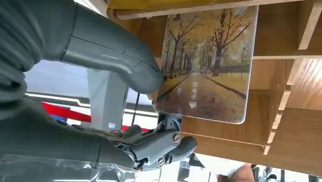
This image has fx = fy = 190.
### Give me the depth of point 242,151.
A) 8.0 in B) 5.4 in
A) 8.0 in

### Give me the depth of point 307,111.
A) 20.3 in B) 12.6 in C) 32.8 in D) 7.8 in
D) 7.8 in

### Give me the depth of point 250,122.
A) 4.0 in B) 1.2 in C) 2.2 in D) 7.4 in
D) 7.4 in

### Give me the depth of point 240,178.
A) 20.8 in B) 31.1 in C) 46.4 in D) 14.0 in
B) 31.1 in

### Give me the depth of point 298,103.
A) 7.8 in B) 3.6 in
A) 7.8 in

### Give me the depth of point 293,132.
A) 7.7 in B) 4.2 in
A) 7.7 in

